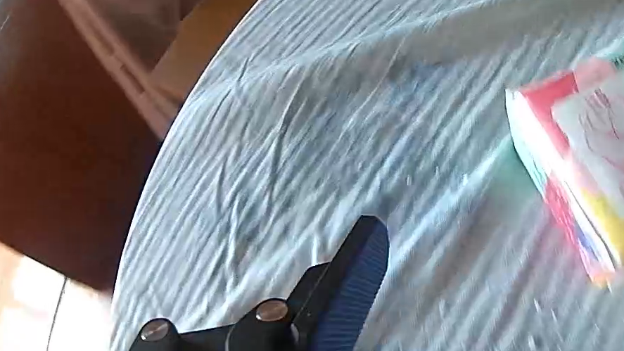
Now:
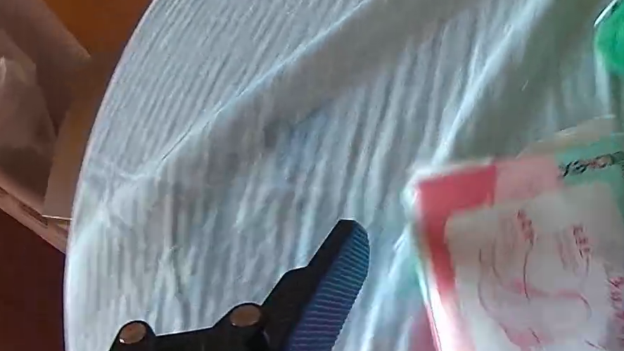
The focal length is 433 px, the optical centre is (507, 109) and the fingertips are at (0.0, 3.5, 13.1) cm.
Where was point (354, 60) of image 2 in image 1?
[481, 35]
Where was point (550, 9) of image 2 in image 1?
out of view
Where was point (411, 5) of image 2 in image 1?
[539, 6]
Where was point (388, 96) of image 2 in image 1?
[498, 70]
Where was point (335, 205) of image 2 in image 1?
[429, 136]
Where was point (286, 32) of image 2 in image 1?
out of view
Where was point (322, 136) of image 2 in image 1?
[437, 83]
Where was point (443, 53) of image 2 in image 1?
[551, 52]
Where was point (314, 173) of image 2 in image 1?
[421, 108]
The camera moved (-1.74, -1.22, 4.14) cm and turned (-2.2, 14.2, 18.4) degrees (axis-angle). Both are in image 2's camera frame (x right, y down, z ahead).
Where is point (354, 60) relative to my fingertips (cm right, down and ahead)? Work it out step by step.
Same point in image 1: (481, 35)
Lens distortion: too large to triangulate
Depth by eye ≈ 18.7 cm
Right of the camera ≈ -7.0 cm
Down from the camera ≈ -2.2 cm
Offset = (right, down, depth) − fingertips = (-7.0, -2.2, 18.7) − (0.0, 3.5, 13.1) = (-7.0, -5.7, 5.6) cm
Is that point where the fingertips would close? no
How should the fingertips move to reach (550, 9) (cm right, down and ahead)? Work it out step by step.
Same point in image 1: out of view, so can't triangulate
Depth by eye ≈ 20.1 cm
Right of the camera ≈ 2.0 cm
Down from the camera ≈ -4.8 cm
Offset = (right, down, depth) − fingertips = (2.0, -4.8, 20.1) − (0.0, 3.5, 13.1) = (2.0, -8.3, 7.0) cm
Is that point where the fingertips would close? no
